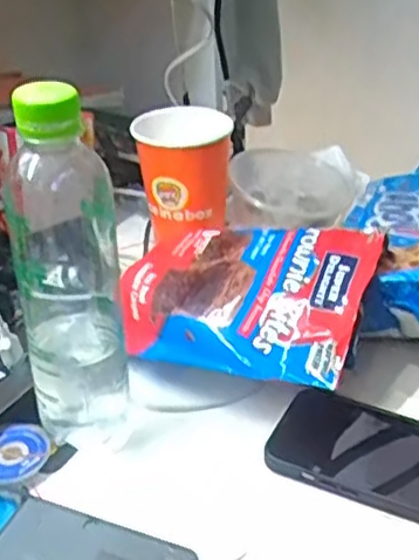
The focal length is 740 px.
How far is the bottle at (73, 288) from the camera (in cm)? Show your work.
Opposite edges: (47, 81), (87, 435)
Real span ≈ 20.9 cm
Apparent span = √((87 − 47)² + (435 − 81)²) = 356 px
Distance from the camera = focal length × real span ÷ apparent span = 740 × 20.9 ÷ 356 = 43.4 cm
